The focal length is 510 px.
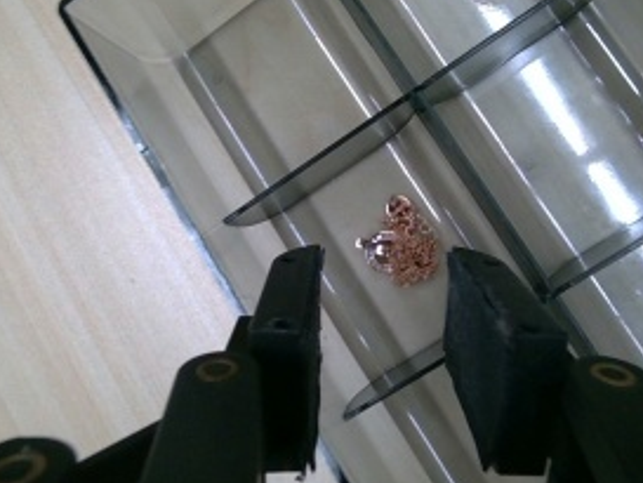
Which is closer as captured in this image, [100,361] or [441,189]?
[441,189]

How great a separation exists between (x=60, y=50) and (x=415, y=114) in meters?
0.12

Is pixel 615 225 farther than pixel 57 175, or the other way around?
pixel 57 175

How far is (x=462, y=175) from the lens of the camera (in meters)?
0.15

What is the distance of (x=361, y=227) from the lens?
0.502ft

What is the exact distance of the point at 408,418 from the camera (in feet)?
0.49

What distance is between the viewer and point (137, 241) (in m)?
0.17

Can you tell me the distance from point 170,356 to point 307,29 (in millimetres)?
112

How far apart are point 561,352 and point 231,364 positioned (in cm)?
4.5

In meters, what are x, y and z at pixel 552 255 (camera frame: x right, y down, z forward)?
(0.065, 0.004, 0.141)

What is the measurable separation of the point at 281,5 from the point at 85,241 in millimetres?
100

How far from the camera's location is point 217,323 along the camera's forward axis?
0.16m

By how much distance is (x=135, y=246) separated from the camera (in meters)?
0.17

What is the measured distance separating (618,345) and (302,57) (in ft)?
0.40

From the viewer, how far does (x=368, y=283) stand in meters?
0.15

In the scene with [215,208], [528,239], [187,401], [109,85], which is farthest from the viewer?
[215,208]

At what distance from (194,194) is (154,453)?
0.12 metres

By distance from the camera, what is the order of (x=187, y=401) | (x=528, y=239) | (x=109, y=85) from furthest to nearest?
(x=528, y=239)
(x=109, y=85)
(x=187, y=401)

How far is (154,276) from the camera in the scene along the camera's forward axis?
0.17m

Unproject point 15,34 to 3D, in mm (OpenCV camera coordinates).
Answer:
(-107, -72, 181)

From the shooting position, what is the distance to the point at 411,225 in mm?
149

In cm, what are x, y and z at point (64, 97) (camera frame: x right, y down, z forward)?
(-8.7, -4.9, 17.6)

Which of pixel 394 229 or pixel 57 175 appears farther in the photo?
pixel 57 175
